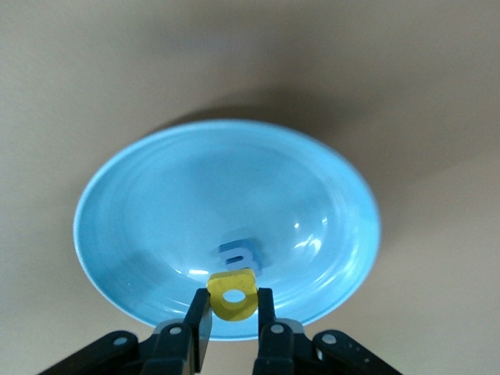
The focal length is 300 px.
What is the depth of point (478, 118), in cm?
17.9
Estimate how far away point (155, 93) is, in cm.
15.9
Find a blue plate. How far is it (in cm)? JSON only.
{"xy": [204, 198], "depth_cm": 19.3}
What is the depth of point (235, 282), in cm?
14.1
